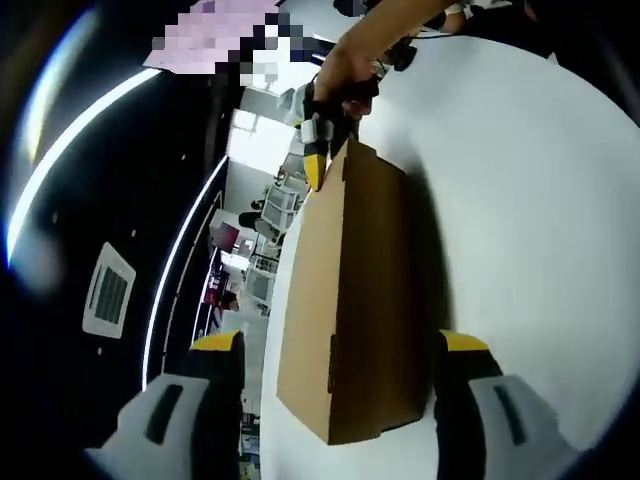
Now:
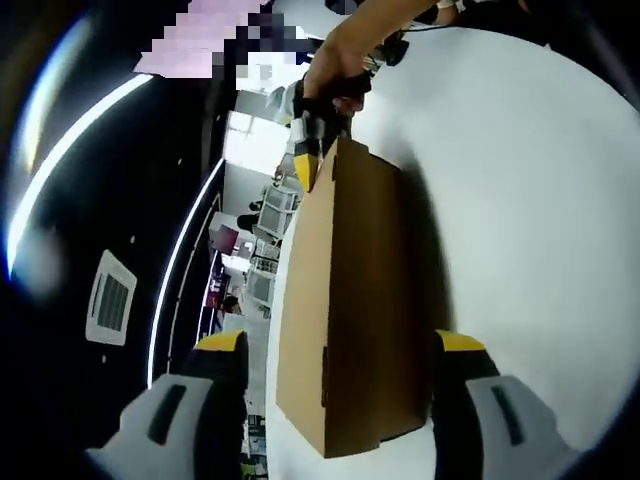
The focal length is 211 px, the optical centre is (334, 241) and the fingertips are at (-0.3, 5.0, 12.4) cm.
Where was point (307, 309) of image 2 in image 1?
[314, 299]
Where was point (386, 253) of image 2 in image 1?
[391, 250]
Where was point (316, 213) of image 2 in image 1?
[324, 212]
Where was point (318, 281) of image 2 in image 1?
[327, 276]
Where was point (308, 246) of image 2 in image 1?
[316, 243]
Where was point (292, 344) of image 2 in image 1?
[296, 335]
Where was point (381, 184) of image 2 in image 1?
[387, 187]
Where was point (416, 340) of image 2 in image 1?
[416, 339]
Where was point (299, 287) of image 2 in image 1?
[305, 282]
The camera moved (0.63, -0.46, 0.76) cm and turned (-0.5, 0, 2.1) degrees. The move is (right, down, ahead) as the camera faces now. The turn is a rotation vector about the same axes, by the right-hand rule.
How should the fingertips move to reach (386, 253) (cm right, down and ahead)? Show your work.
In image 1: (391, 250)
Lens distortion: small
Corrected for the turn = (391, 250) rotated by (0.5, 0, -2.1) degrees = (391, 246)
Shift in y = 246 − 253 = -7 px, too small to triangulate
Depth by eye ≈ 18.0 cm
Right of the camera = (x − centre x) × depth ÷ focal length = (386 − 334) × 18.0 ÷ 211 = 4.4 cm
Down from the camera = (y − centre y) × depth ÷ focal length = (253 − 241) × 18.0 ÷ 211 = 1.0 cm
From the fingertips = (right, down, depth) − fingertips = (4.4, 1.0, 18.0) − (-0.3, 5.0, 12.4) = (4.7, -4.0, 5.6) cm
Would the fingertips close on that exact spot? no
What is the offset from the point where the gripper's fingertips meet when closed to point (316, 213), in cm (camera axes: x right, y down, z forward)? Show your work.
In image 1: (324, 212)
Lens distortion: small
Corrected for the turn = (324, 212) rotated by (0.5, 0, -2.1) degrees = (323, 211)
Shift in x = 323 − 316 = 7 px, too small to triangulate
Depth by eye ≈ 22.0 cm
Right of the camera = (x − centre x) × depth ÷ focal length = (316 − 334) × 22.0 ÷ 211 = -1.9 cm
Down from the camera = (y − centre y) × depth ÷ focal length = (213 − 241) × 22.0 ÷ 211 = -2.9 cm
From the fingertips = (right, down, depth) − fingertips = (-1.9, -2.9, 22.0) − (-0.3, 5.0, 12.4) = (-1.6, -7.9, 9.6) cm
Would the fingertips close on that exact spot? no
